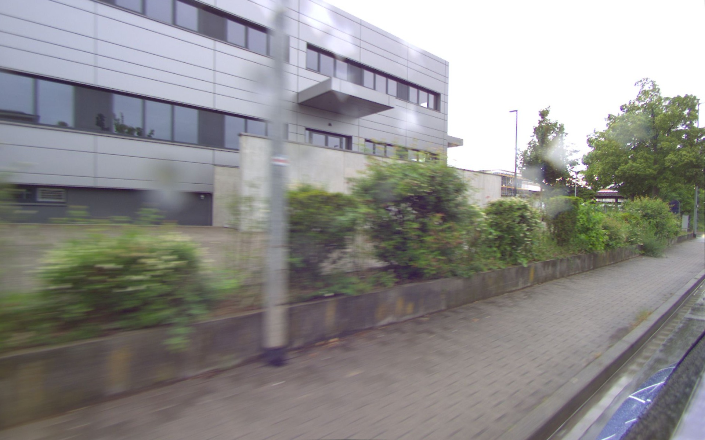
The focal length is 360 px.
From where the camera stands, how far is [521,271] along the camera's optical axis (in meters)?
6.76

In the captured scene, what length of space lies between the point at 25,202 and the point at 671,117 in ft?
120

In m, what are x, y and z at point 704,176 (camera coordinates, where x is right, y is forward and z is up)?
(24.49, 25.01, 2.62)

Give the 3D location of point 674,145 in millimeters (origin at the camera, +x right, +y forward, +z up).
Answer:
(22957, 25621, 4782)

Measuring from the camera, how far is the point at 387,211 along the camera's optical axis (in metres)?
4.77

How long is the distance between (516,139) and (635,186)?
22.9m

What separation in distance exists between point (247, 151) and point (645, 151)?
29435 mm

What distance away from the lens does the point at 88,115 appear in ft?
40.8

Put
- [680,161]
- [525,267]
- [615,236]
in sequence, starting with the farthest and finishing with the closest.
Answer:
[680,161] → [615,236] → [525,267]

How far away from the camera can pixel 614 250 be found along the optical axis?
1098cm

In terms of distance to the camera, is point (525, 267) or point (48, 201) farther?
point (48, 201)

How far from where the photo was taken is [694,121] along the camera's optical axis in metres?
26.3

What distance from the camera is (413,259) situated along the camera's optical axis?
4.67 metres

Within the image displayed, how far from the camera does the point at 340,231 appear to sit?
154 inches

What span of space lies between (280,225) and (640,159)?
32.8 meters

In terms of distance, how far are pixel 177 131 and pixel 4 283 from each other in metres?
27.8

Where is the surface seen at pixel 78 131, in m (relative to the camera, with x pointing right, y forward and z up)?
(-8.87, 12.03, 2.69)

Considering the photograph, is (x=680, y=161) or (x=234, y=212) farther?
(x=680, y=161)

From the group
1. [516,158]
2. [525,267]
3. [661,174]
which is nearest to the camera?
[525,267]

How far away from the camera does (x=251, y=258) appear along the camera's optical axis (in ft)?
11.9

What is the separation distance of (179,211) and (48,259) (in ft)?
41.8

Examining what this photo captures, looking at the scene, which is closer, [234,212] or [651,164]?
[234,212]

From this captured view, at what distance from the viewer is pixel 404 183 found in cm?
453
